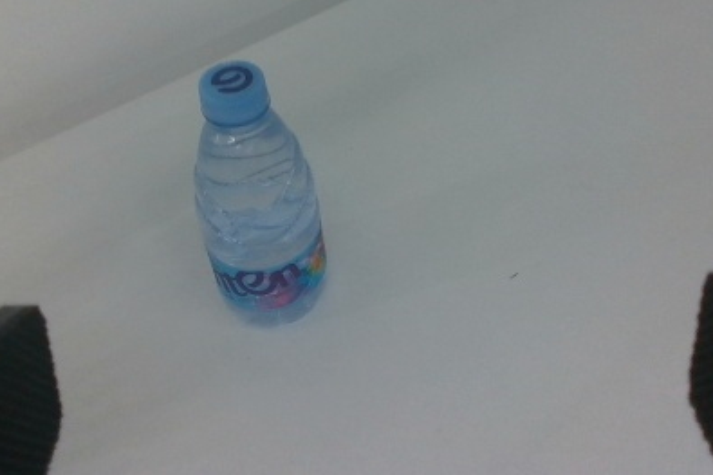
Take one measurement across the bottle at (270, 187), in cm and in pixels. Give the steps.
Actual span ≈ 6.0 cm
Edges: (195, 204), (312, 179)
Span in pixels = √((312 − 195)² + (204 − 179)²) = 120 px
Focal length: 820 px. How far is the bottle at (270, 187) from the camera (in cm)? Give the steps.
Distance from the camera = focal length × actual span ÷ span in pixels = 820 × 6.0 ÷ 120 = 41.0 cm
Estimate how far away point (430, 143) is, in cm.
56.3
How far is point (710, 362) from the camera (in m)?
0.093
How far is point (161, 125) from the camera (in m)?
0.601
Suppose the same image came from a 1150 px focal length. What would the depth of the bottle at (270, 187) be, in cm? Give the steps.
Distance from the camera = focal length × actual span ÷ span in pixels = 1150 × 6.0 ÷ 120 = 57.5 cm
